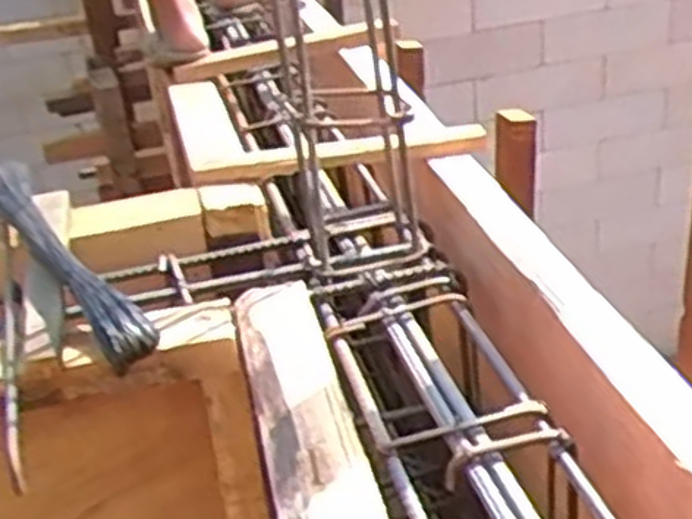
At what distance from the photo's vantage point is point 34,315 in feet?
2.68

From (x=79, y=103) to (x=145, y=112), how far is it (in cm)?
16.8

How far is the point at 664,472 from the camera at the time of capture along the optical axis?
0.69 m

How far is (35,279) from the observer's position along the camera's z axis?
852 millimetres

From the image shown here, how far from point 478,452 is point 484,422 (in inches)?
1.12

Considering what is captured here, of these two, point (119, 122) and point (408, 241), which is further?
point (119, 122)

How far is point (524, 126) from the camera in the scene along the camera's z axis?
1.67 m

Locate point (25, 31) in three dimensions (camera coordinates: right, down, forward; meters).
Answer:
(-0.863, -0.615, 2.632)

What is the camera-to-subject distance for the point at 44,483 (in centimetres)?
88.8

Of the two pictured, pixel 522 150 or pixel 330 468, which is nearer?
pixel 330 468

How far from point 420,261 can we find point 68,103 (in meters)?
1.76

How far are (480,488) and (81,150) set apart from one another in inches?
74.92

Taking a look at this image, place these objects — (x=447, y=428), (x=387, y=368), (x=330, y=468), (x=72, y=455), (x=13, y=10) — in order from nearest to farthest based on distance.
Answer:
(x=330, y=468) < (x=447, y=428) < (x=72, y=455) < (x=387, y=368) < (x=13, y=10)

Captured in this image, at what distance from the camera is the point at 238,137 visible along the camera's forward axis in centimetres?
131.7

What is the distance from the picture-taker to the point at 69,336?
80.7cm

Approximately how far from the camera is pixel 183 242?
1.00 meters

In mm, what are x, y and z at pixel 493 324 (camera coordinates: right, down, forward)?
(134, 60, 904)

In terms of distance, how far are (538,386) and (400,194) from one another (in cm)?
29.7

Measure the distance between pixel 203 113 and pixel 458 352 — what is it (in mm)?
536

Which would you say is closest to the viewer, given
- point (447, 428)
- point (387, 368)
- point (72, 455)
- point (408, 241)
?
point (447, 428)

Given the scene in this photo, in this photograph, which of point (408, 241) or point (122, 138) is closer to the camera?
point (408, 241)

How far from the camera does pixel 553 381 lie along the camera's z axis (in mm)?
816

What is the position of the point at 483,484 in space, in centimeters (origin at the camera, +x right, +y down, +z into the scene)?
(9.9, 16.3, 71.7)
